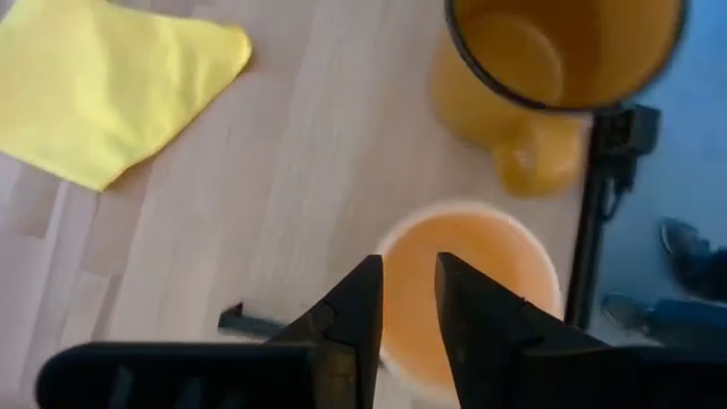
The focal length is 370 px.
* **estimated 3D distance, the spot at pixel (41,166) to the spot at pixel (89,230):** 8.3 cm
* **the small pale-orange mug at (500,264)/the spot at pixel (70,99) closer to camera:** The small pale-orange mug at (500,264)
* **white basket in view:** NO
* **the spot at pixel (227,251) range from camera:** 39.8 cm
